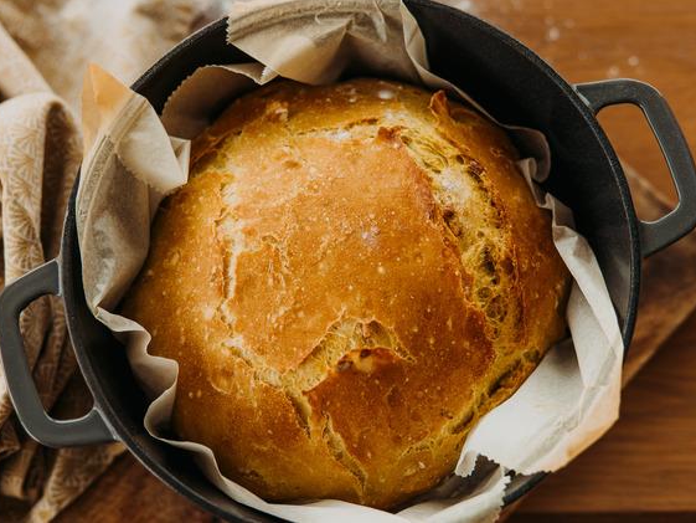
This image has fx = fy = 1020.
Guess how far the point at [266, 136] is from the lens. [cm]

The depth is 52 cm.

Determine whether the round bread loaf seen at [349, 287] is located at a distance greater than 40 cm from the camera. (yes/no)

yes

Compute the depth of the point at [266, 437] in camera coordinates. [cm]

48 cm or so.

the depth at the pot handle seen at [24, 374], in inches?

That's 19 in.

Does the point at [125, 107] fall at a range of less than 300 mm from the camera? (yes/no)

no

